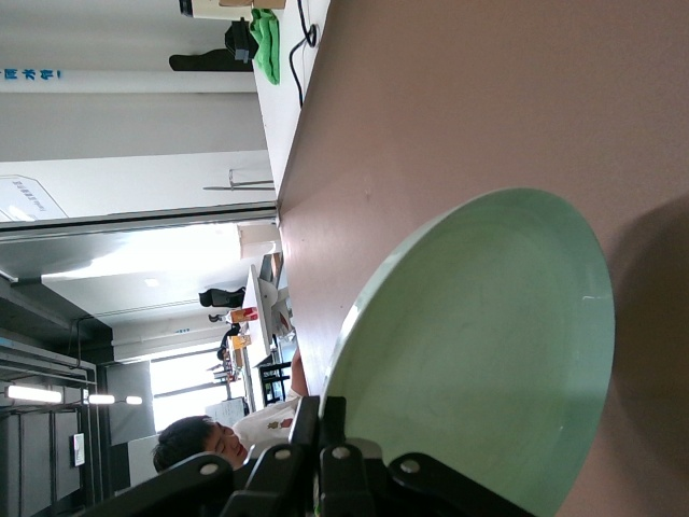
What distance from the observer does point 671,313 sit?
199mm

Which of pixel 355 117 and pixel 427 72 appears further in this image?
pixel 355 117

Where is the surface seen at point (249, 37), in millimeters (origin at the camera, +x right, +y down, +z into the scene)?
(-282, -645, 1183)

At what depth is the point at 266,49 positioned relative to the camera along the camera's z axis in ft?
3.32

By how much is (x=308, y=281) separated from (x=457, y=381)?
76.5cm

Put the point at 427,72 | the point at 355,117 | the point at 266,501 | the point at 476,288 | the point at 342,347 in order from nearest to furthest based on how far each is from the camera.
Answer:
the point at 266,501, the point at 342,347, the point at 476,288, the point at 427,72, the point at 355,117

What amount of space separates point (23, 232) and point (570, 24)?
4.064 ft

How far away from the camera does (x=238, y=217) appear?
45.65 inches

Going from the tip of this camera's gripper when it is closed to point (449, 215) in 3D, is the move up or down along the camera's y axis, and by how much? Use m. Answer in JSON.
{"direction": "up", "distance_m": 0.080}

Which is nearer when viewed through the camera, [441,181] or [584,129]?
[584,129]

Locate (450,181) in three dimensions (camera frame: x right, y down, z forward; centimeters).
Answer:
(8.9, -7.1, 36.1)

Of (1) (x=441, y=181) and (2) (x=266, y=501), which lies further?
(1) (x=441, y=181)

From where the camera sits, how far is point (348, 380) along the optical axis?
0.531ft

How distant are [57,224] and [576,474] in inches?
48.15

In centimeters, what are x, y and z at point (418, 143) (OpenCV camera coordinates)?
(6.8, -11.6, 40.5)

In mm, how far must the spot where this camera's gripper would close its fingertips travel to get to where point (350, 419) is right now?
12

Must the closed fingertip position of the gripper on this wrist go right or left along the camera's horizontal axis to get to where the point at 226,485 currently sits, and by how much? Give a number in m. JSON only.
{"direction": "left", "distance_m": 0.021}

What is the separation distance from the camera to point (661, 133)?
193 mm

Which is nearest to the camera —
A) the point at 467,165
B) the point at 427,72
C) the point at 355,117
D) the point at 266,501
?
the point at 266,501

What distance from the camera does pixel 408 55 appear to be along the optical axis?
40.1cm

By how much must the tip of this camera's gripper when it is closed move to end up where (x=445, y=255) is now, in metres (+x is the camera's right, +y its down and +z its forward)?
(0.049, -0.065, 0.003)

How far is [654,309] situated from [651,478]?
92 millimetres

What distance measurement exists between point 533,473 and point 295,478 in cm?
15.4

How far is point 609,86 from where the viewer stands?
0.700 feet

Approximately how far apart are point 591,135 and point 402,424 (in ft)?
0.60

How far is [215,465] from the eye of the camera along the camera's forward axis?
0.358 feet

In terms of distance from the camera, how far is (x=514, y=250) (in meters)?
0.18
